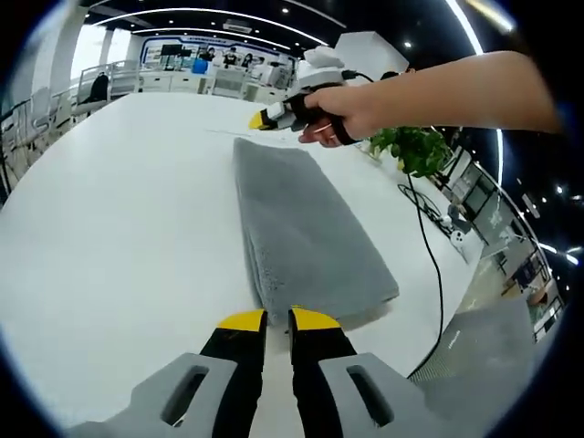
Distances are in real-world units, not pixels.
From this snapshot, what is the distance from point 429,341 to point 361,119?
0.322 m

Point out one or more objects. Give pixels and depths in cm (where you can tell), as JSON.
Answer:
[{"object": "white table", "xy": [119, 237]}, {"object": "grey towel", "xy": [301, 233]}, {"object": "potted green plant", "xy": [415, 146], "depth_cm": 60.2}, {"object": "black cable", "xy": [439, 276]}]

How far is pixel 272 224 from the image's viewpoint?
0.767 feet

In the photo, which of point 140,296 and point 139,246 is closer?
point 140,296

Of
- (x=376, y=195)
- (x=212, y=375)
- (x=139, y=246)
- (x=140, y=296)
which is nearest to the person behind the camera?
(x=212, y=375)

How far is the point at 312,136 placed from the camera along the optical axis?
0.287m

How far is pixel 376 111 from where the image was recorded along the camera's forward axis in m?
0.176

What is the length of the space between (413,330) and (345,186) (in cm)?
34.0

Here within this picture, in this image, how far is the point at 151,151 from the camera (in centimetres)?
27.7

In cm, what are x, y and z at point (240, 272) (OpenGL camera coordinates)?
(-4.6, -4.9, -18.5)

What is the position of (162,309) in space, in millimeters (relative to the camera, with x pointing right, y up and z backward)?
(-104, -74, -127)

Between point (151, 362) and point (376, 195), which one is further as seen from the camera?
point (376, 195)

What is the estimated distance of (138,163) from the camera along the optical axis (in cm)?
24.1

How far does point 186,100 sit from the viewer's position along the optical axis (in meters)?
0.615

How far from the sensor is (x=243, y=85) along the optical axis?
2072 mm

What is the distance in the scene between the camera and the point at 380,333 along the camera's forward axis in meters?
0.180

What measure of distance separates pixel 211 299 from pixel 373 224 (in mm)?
316

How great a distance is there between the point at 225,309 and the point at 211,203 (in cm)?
14.0
